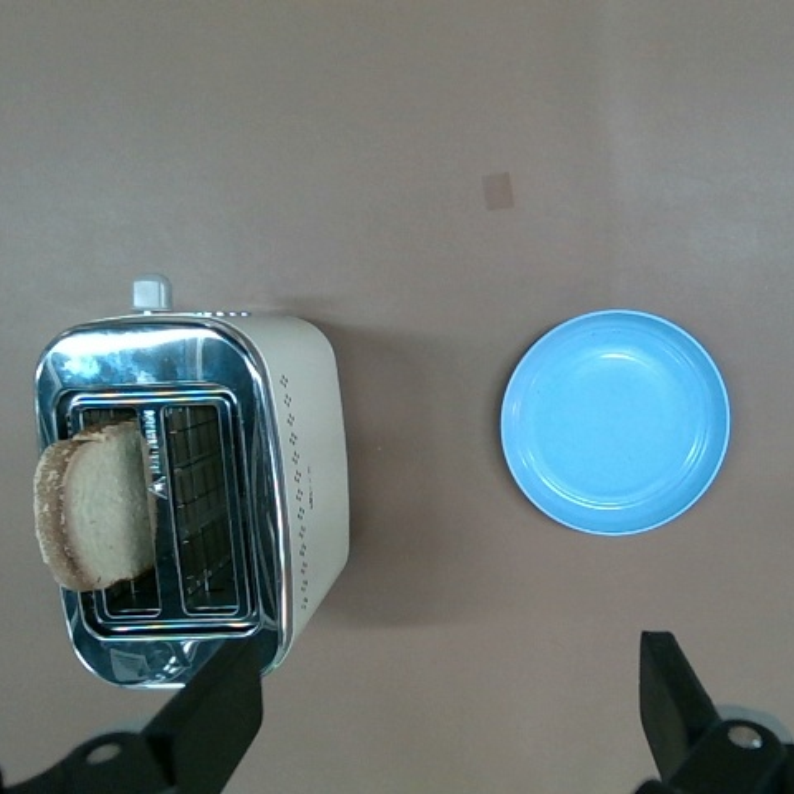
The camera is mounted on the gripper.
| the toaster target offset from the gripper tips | left by 0.15 metres / up by 0.05 metres / forward by 0.24 metres |
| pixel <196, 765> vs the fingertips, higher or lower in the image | lower |
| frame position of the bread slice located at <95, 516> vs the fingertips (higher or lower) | higher |
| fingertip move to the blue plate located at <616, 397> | right by 0.12 metres / up by 0.03 metres / forward by 0.41 metres |
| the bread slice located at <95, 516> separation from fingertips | 0.32 metres |
